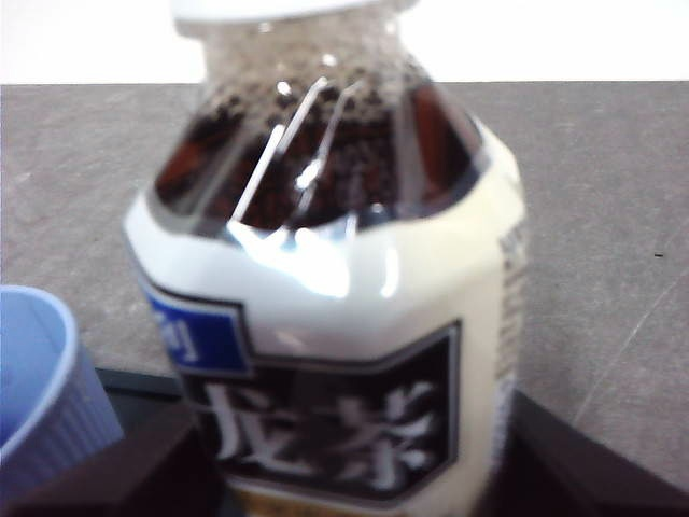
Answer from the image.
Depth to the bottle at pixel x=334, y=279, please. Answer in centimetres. 6.0 cm
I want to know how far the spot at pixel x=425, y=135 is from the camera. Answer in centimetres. 16.5 cm
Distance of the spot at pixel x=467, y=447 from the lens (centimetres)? 7.9 cm
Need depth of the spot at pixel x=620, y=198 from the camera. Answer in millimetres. 351 mm
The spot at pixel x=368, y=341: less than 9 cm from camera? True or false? True
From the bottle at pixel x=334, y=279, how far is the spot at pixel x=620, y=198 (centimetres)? 35.3 cm
